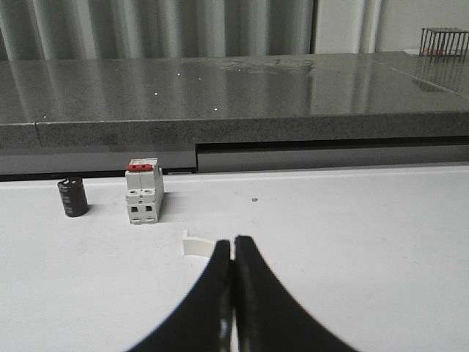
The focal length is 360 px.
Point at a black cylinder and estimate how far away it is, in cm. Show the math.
Position in the image: (70, 187)
Edges: (68, 177), (78, 216)
Size in the image = √((78 - 68)² + (216 - 177)²) = 40 px
Real size ≈ 5.2 cm
Depth = focal length × real size / size in the image = 360 × 5.2 / 40 = 46.8 cm
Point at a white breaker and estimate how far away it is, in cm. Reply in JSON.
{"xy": [143, 175], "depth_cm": 45.5}
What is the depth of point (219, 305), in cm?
7.6
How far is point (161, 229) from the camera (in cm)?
45.5
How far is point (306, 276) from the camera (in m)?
0.377
